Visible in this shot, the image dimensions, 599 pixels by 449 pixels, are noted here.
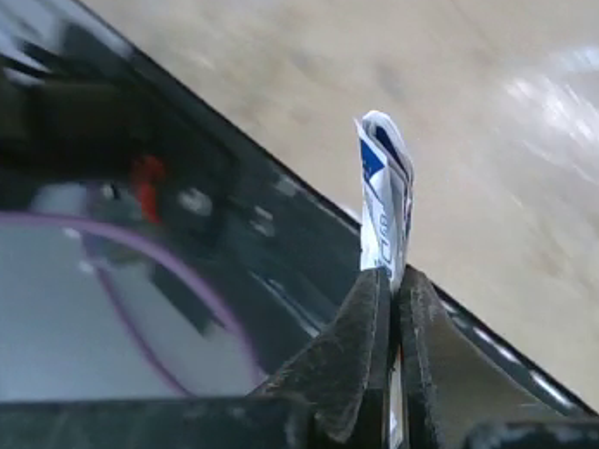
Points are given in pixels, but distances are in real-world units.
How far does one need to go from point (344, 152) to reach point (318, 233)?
4.5 centimetres

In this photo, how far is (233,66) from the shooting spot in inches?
15.02

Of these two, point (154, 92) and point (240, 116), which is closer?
point (240, 116)

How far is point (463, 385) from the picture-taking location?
82 millimetres

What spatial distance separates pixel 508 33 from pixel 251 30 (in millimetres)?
155

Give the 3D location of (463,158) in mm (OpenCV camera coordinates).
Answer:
(70, -28, 282)

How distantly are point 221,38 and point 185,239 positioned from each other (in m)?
0.121

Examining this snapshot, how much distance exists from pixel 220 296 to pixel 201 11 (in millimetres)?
164

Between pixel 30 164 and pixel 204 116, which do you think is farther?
pixel 204 116

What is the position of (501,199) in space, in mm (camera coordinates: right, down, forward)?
(83, -10, 272)

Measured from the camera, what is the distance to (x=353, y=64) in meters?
0.319

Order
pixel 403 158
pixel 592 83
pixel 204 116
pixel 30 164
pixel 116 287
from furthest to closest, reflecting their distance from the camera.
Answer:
1. pixel 116 287
2. pixel 204 116
3. pixel 30 164
4. pixel 592 83
5. pixel 403 158

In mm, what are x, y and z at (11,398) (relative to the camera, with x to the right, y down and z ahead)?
(-258, 157, 662)

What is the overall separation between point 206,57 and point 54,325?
11.28 inches

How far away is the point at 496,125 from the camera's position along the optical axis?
268mm

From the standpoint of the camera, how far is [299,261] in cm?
36.0

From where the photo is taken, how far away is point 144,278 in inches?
18.39

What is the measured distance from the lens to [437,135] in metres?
0.290

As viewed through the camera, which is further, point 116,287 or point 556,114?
point 116,287

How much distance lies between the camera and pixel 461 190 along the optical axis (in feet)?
0.937

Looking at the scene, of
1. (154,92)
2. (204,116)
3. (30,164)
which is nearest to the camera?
(30,164)

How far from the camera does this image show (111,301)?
498 millimetres

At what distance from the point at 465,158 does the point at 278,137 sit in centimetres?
11.6
